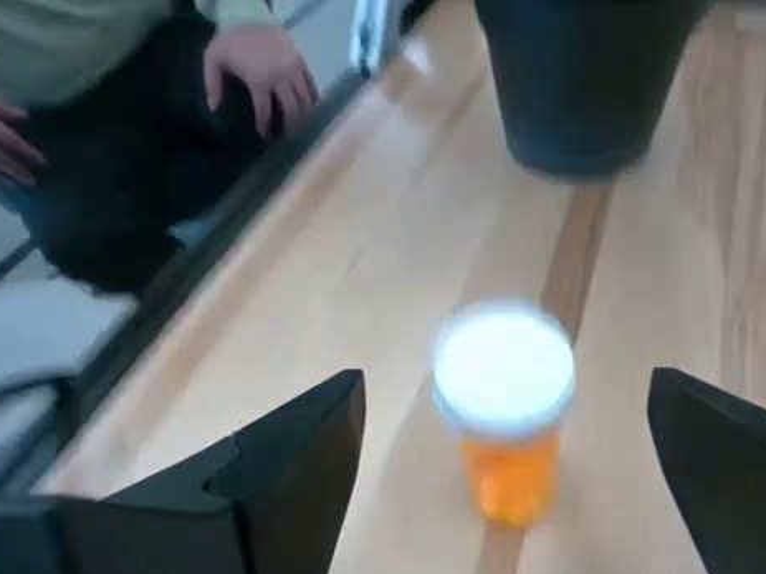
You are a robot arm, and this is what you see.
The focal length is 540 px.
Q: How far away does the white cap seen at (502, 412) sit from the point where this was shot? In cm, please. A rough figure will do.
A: 10 cm
